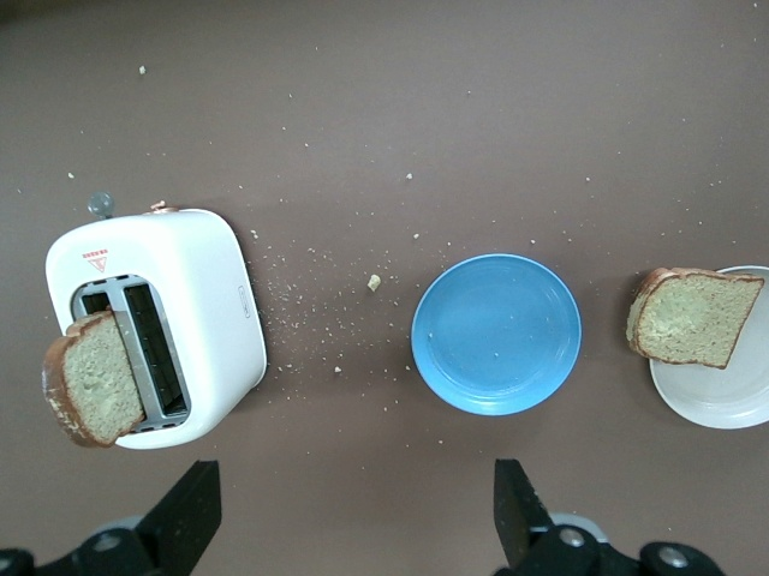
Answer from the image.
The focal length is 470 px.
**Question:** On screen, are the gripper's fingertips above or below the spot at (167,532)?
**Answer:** Above.

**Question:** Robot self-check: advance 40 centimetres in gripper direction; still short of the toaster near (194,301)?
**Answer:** No.

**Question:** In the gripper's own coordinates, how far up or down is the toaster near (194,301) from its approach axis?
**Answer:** 3.1 centimetres up.

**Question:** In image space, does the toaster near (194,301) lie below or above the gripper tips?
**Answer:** Above.

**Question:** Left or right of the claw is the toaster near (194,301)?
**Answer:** left

